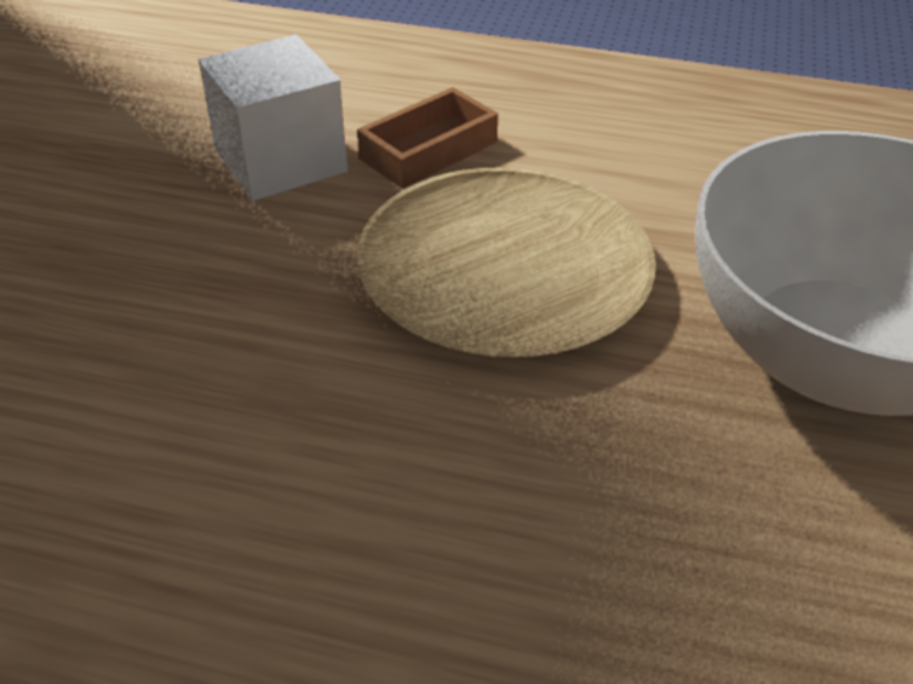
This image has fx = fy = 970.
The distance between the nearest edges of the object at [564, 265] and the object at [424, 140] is 17 millimeters.
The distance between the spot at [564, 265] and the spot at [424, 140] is 130 millimeters.
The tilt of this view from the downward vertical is 46°.
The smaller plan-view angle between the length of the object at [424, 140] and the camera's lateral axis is 42°.
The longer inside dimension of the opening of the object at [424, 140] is 63 millimeters.
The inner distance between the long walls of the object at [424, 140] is 31 millimeters.
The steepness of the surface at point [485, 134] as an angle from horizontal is 90°.
